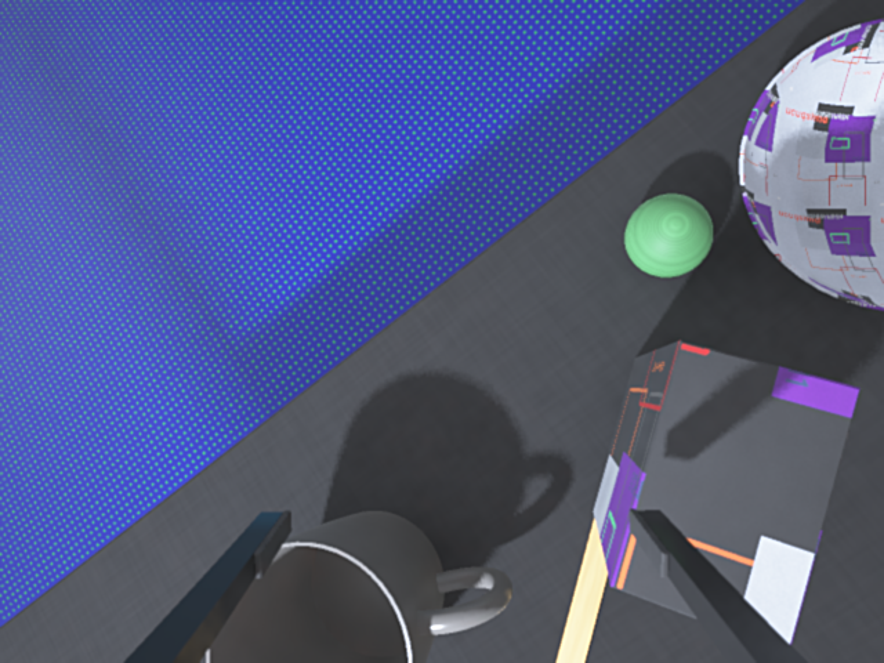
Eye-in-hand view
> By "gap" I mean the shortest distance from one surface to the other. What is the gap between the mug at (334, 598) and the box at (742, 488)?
1.9 inches.
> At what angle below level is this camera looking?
76 deg.
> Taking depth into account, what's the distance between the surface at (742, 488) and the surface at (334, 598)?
9.6 inches.
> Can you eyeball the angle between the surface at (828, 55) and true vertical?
37 deg.
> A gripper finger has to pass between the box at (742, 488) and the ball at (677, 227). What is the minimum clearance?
1.7 inches.
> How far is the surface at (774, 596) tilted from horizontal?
0 deg.
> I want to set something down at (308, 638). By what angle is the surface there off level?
84 deg.
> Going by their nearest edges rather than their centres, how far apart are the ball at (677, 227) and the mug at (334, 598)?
6.7 inches.
